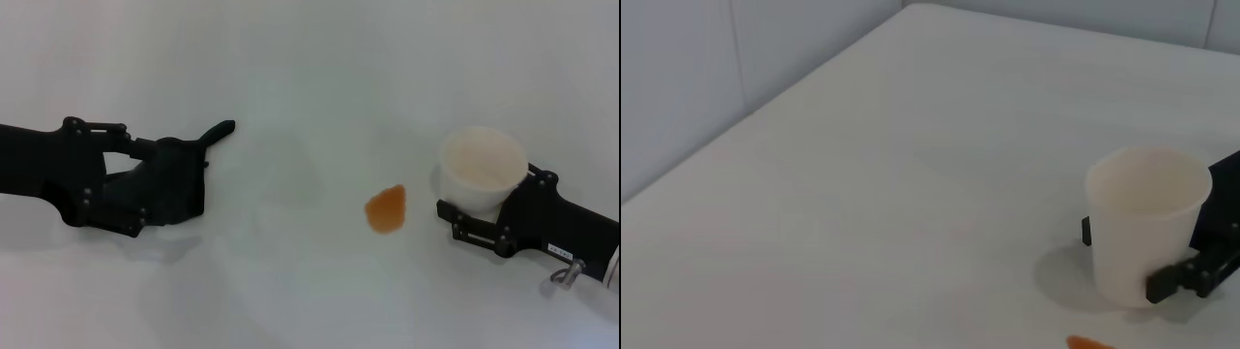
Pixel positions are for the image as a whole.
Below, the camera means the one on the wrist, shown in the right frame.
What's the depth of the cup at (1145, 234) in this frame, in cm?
Approx. 38.4 centimeters.

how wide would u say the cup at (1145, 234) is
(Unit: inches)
Approx. 2.4 inches.

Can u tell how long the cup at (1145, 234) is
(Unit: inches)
Approx. 3.8 inches.

